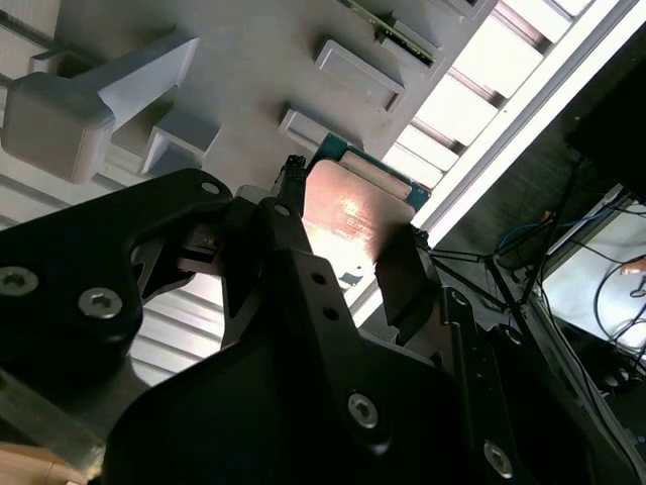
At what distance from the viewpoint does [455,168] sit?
296 millimetres

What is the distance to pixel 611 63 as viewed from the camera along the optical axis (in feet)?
3.330

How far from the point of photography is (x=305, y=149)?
28.1 centimetres

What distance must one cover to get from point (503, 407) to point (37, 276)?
0.087 m

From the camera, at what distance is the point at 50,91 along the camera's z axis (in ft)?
0.422

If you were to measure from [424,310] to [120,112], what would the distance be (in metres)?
0.150

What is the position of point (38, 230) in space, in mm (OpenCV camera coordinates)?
(-49, -2, 69)

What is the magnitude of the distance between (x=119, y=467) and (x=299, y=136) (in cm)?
23.7

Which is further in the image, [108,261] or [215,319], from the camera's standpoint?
[215,319]

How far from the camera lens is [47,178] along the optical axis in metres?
0.305

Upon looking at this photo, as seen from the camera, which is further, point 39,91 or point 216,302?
point 216,302

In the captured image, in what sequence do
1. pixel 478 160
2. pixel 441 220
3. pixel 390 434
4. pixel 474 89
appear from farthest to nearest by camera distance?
1. pixel 441 220
2. pixel 478 160
3. pixel 474 89
4. pixel 390 434

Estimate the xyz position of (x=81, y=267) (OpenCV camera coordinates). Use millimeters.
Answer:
(-41, 5, 67)

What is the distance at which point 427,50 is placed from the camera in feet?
0.729

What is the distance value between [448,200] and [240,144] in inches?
6.41

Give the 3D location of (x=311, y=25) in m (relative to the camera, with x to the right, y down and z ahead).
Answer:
(-0.006, -0.127, 0.236)

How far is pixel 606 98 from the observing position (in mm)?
1064

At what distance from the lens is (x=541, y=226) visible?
115.5 centimetres

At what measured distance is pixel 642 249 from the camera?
1190 millimetres

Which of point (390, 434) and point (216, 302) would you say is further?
point (216, 302)

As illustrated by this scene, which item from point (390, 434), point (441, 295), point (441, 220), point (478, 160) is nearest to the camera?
point (390, 434)

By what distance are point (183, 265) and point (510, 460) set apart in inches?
3.23

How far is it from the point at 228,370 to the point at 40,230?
4.1 cm
